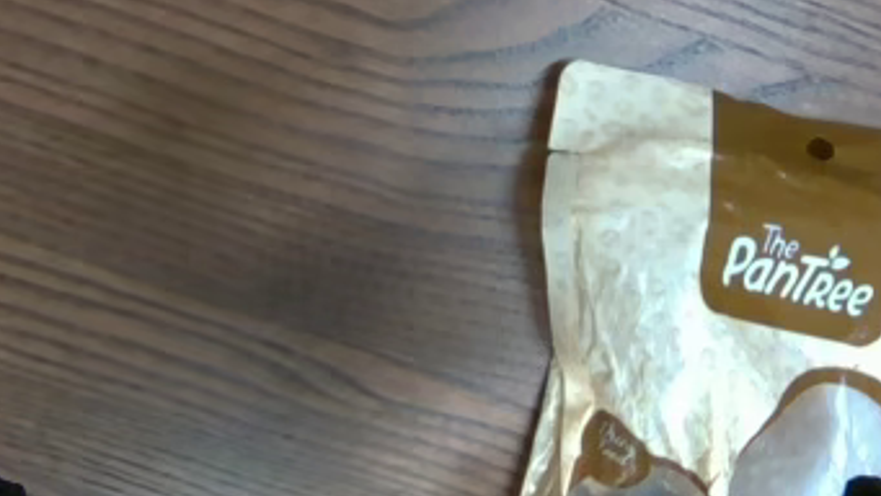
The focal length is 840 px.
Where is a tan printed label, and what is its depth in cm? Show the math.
Pixel: (822, 207)
Opposite edges: (786, 330), (832, 125)
Apparent span = sqrt((832 - 786)^2 + (330 - 125)^2) = 210 px
Real span ≈ 6.1 cm
Depth = focal length * real span / apparent span = 840 * 6.1 / 210 = 24.4 cm
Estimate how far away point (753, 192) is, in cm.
22.5
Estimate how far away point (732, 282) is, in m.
0.22
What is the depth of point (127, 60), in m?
0.25
